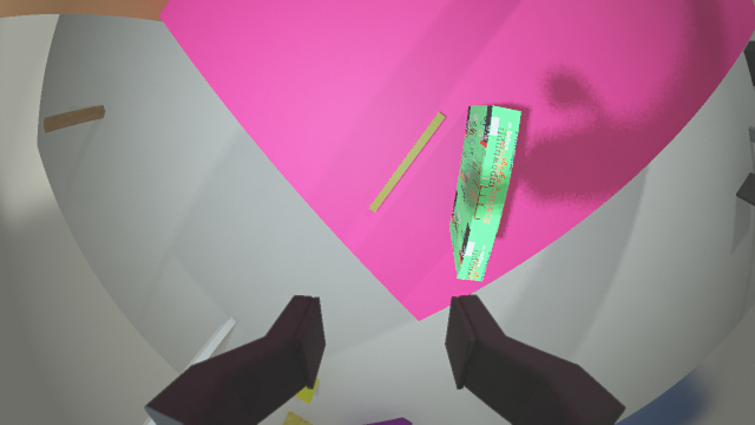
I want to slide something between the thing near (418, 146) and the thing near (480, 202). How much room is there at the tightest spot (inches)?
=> 1.1 inches
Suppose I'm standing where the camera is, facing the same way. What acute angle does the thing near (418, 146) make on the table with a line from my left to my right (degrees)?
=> 56 deg
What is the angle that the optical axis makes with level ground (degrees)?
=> 66 deg
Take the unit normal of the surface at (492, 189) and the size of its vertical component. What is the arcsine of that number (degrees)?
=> 90 deg
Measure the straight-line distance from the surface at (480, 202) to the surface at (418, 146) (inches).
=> 5.4 inches
